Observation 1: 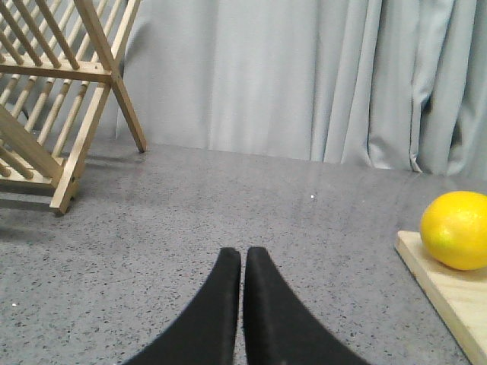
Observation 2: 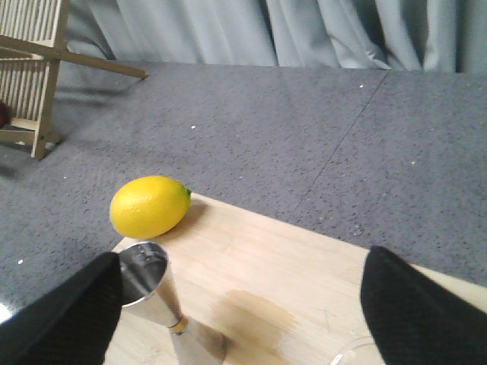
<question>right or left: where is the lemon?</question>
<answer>left</answer>
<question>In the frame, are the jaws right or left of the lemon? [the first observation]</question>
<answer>left</answer>
